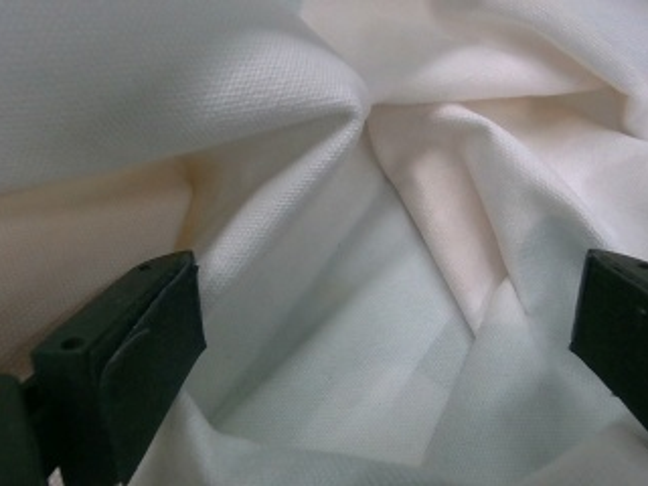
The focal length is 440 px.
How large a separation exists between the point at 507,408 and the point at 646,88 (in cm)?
11.6

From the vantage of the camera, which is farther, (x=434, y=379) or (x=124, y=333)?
(x=434, y=379)

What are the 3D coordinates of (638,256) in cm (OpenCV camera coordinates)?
(8.7, 0.4, 11.6)

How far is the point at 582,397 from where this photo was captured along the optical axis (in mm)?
122

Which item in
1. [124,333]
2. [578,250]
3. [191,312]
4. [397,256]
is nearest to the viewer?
[124,333]

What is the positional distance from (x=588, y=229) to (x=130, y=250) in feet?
0.40

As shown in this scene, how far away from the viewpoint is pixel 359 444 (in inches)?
5.16

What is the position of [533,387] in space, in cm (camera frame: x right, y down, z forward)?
(6.1, 4.2, 12.4)

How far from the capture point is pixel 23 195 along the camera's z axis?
0.302 ft

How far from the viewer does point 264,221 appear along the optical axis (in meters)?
0.10

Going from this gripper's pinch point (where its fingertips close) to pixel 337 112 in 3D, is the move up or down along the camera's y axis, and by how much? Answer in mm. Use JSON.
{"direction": "up", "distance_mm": 35}

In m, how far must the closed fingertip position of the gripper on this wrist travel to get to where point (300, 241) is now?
0.04

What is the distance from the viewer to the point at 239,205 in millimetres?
103

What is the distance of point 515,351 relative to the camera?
0.13m

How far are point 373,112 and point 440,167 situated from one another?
0.03 metres

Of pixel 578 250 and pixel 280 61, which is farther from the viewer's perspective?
pixel 578 250

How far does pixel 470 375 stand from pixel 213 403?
77 millimetres

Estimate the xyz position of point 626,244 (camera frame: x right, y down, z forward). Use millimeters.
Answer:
(86, 0, 120)

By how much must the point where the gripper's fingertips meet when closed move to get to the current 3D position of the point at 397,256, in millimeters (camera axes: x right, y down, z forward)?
(12, -3, 45)

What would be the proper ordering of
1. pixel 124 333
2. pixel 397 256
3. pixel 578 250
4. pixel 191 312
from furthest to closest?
1. pixel 397 256
2. pixel 578 250
3. pixel 191 312
4. pixel 124 333

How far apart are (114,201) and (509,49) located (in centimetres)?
13.5

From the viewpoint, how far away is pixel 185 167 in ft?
0.39

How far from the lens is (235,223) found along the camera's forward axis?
100 millimetres

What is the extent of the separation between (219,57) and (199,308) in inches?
1.91

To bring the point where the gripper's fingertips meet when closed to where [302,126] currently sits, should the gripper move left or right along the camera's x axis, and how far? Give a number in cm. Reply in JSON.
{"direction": "left", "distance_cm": 1.9}

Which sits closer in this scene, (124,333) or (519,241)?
(124,333)

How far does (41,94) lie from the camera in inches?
2.83
